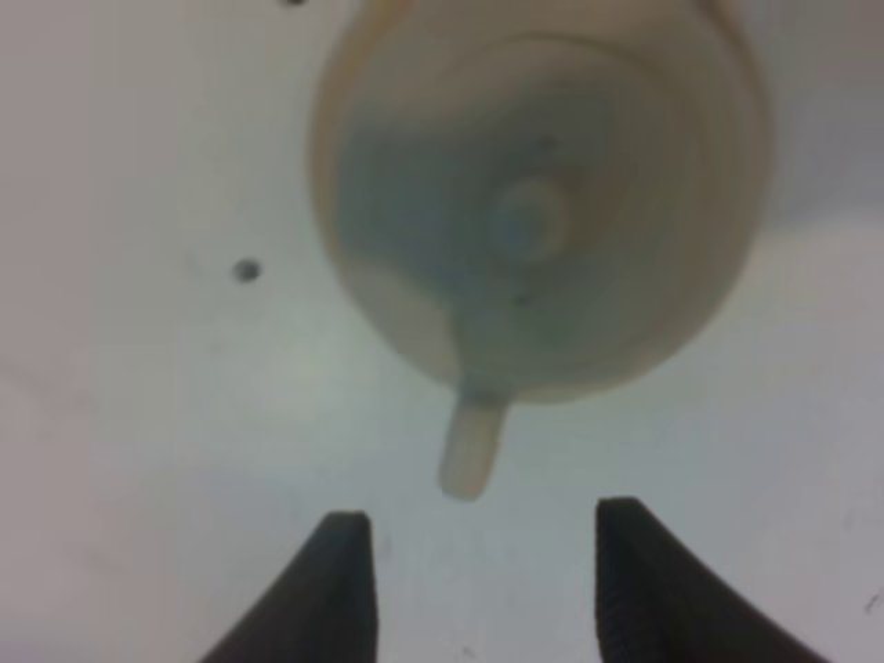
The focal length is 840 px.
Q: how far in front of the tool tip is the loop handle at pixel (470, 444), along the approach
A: approximately 0.105 m
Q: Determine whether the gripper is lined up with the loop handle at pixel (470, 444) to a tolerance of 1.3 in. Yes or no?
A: no
